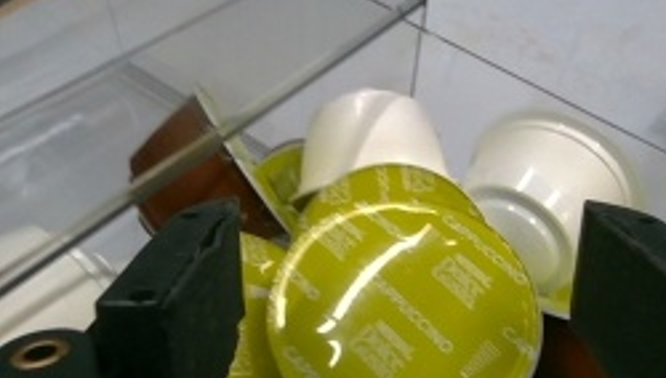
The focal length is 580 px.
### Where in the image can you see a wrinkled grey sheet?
I can't find the wrinkled grey sheet in this picture.

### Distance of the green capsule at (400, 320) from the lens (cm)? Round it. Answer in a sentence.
It's about 10 cm away.

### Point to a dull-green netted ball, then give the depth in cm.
I don't see any dull-green netted ball in this image.

